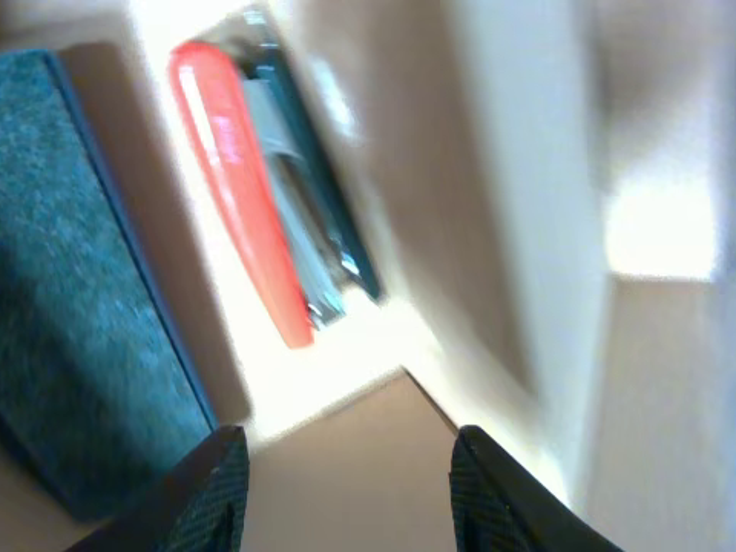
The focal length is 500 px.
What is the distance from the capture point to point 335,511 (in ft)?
0.585

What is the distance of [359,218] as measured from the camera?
16.7cm

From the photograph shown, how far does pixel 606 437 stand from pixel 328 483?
20.9 centimetres

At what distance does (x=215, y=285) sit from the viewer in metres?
0.173

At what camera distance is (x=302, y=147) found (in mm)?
147

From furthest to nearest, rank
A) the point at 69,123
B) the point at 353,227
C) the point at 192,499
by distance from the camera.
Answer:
the point at 353,227
the point at 69,123
the point at 192,499

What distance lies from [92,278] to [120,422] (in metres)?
0.050

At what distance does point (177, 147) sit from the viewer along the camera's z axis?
5.89 inches

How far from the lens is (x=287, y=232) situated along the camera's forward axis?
156 millimetres

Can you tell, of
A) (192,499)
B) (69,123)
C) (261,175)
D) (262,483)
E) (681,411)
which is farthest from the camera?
(681,411)

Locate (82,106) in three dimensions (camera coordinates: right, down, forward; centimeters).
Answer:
(-8.0, -4.8, 13.5)

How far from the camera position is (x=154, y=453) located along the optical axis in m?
0.161

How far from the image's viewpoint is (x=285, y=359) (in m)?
0.198

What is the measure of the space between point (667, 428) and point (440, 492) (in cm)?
24.9

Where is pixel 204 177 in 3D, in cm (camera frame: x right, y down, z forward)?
(-4.7, -2.8, 14.1)

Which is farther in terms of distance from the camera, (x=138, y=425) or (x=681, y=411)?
(x=681, y=411)

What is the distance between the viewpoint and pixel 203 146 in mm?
134

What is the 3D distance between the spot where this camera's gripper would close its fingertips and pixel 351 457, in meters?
0.106

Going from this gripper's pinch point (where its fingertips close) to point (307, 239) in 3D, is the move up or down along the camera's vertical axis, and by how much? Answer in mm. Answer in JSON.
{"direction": "up", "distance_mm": 46}

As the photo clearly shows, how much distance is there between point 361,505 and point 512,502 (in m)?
0.125

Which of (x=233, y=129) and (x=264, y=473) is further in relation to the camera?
(x=264, y=473)

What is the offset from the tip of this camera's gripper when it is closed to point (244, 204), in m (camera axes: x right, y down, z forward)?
(-0.031, -0.055, 0.049)

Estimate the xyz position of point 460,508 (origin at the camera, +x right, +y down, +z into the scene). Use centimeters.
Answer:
(1.7, 4.2, 9.0)

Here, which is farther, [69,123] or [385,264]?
[385,264]

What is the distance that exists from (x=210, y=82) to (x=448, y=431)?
0.477 ft

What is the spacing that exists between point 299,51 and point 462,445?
11.2 centimetres

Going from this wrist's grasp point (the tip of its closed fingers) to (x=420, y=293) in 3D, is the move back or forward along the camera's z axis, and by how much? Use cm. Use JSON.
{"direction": "forward", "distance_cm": 6.9}
